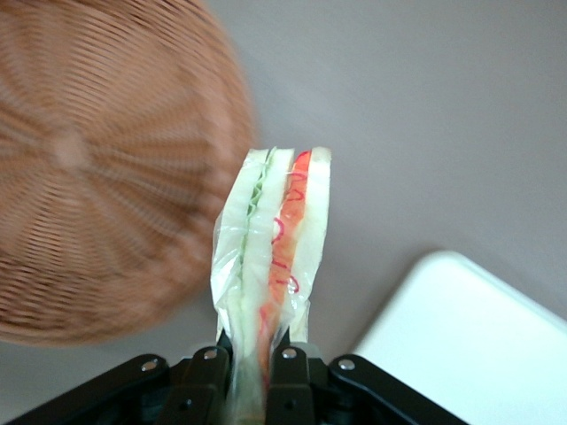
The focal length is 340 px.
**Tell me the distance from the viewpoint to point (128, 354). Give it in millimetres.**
about 322 millimetres

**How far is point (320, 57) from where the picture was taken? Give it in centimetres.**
about 27.9 centimetres

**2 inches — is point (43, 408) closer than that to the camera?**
no

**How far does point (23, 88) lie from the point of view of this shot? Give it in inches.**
about 10.4 inches

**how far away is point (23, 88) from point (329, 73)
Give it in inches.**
about 9.4 inches

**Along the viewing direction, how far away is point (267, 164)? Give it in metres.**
about 0.191 metres

